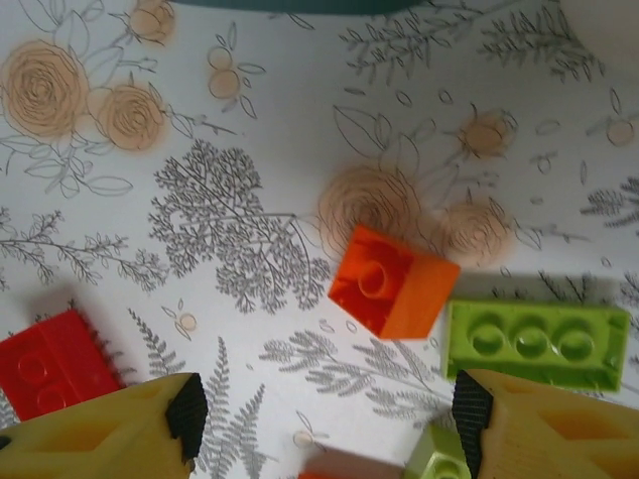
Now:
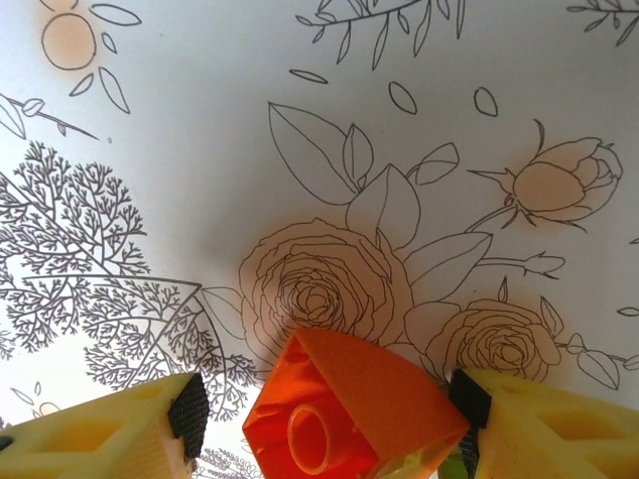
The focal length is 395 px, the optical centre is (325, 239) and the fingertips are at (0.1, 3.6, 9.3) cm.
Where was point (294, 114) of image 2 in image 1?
[348, 111]
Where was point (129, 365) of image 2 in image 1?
[246, 277]
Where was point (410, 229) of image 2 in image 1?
[414, 167]
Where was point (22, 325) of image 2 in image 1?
[175, 258]
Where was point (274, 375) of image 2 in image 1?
[346, 258]
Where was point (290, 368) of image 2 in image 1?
[358, 249]
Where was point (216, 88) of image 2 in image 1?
[305, 101]
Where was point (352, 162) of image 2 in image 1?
[380, 134]
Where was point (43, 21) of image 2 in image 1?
[210, 75]
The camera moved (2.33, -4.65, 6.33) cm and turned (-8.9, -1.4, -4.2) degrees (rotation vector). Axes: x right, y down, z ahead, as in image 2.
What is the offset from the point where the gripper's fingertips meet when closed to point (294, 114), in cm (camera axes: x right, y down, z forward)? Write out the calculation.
In image 1: (348, 111)
Lens distortion: small
Without the rotation = (348, 111) rotated by (8.9, 1.4, 4.2) degrees = (372, 41)
Disparity in x = 372 - 294 = 78 px
Pixels from centre = 372 - 325 = 47 px
Depth = (focal length · move right - pixels from centre · move ahead) / disparity = (395 · 2.33 - 47 · 6.33) / 78 = (920.35 - 297.51) / 78 = 622.84 / 78 = 8.0 cm
Right of the camera = (x - centre x) · depth / focal length = (294 - 325) · 8.0 / 395 = -0.6 cm
Down from the camera = (y - centre y) · depth / focal length = (114 - 239) · 8.0 / 395 = -2.5 cm
From the fingertips = (right, down, depth) - fingertips = (-0.6, -2.5, 8.0) - (0.1, 3.6, 9.3) = (-0.7, -6.1, -1.3) cm
Between the fingers? no
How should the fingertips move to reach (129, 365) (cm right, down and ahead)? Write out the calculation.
In image 1: (246, 277)
Lens distortion: small
Without the rotation = (246, 277) rotated by (8.9, 1.4, 4.2) degrees = (256, 210)
Disparity in y = 210 - 365 = -155 px
Pixels from centre = 210 - 239 = -29 px
Depth = (focal length · move down - pixels from centre · move ahead) / disparity = (395 · (-4.65) - (-29) · 6.33) / (-155) = (-1836.75 - (-183.57)) / (-155) = -1653.18 / (-155) = 10.7 cm
Right of the camera = (x - centre x) · depth / focal length = (129 - 325) · 10.7 / 395 = -5.3 cm
Down from the camera = (y - centre y) · depth / focal length = (365 - 239) · 10.7 / 395 = 3.4 cm
From the fingertips = (right, down, depth) - fingertips = (-5.3, 3.4, 10.7) - (0.1, 3.6, 9.3) = (-5.4, -0.2, 1.4) cm
Between the fingers? no
